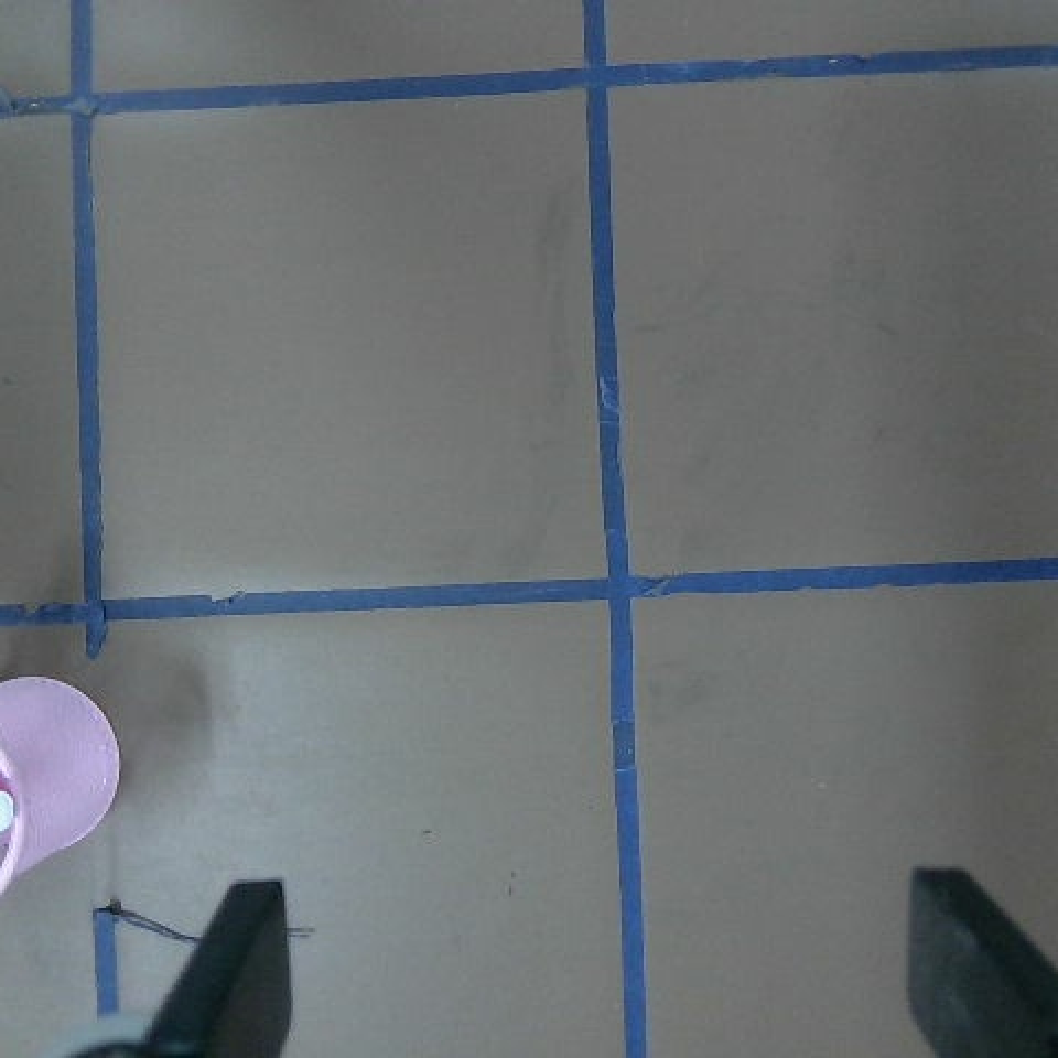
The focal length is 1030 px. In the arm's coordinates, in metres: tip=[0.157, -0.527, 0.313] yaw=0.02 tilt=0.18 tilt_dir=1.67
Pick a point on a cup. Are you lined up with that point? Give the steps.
Cup: at (38, 772)
Where the gripper would land: (557, 702)
Offset right in the picture ≈ -0.204 m
Offset up in the picture ≈ -0.015 m
Picture right, in the arm's axes = (cos(yaw), sin(yaw)) = (cos(0.02), sin(0.02)) = (1.000, 0.020)
Picture up, in the arm's axes = (-sin(yaw), cos(yaw)) = (-0.020, 1.000)
Move = offset right * picture right + offset up * picture up = -0.204 * (1.000, 0.020) + (-0.015) * (-0.020, 1.000) = (-0.204, -0.019) m
Goal = tip + move = (0.157, -0.527) + (-0.204, -0.019) = (-0.047, -0.546) m
Distance to move = sqrt((-0.204)^2 + (-0.019)^2) = 0.205 m
Lined up (within 0.02 m)? 0.205 >= 0.02, so no
